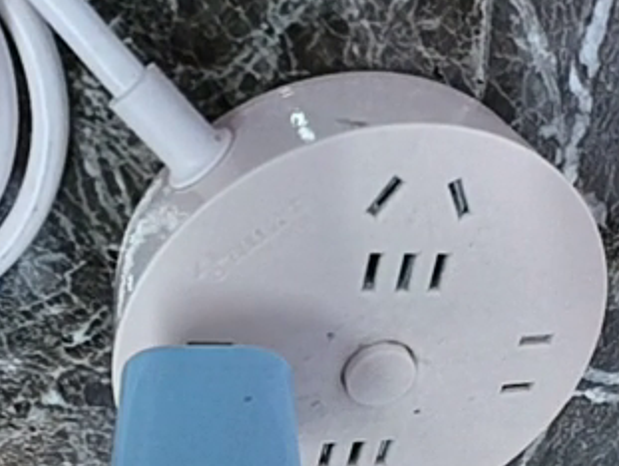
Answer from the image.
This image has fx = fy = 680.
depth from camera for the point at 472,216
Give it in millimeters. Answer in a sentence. It's 116 millimeters away.
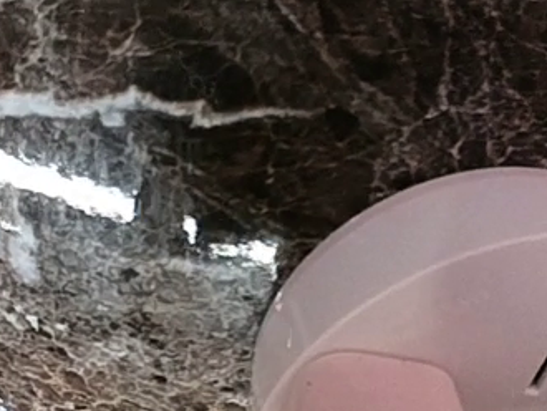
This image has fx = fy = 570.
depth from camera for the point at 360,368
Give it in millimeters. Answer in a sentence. It's 81 millimeters away.
